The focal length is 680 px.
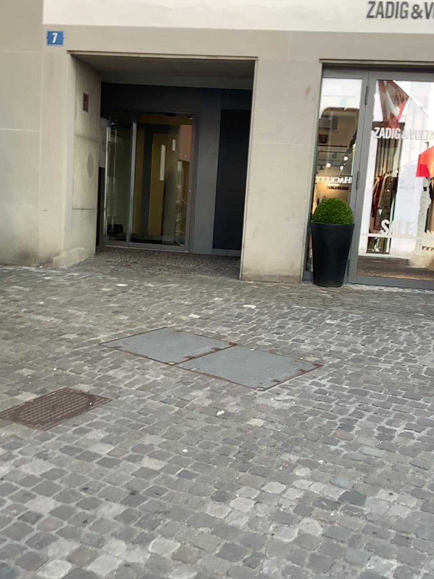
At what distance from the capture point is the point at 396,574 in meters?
2.19

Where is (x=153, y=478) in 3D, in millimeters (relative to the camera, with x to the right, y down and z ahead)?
(-264, 779, 2791)

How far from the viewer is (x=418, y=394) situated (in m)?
3.95

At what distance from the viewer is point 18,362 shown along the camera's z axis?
14.0ft

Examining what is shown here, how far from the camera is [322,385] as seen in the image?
405cm

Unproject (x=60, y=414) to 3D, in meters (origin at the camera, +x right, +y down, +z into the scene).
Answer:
(-0.80, 0.63, 3.45)

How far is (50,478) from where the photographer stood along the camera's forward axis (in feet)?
9.07

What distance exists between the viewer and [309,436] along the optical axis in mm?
3283

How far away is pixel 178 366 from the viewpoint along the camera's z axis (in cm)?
432

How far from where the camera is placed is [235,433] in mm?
3288

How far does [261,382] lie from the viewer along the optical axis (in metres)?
4.06
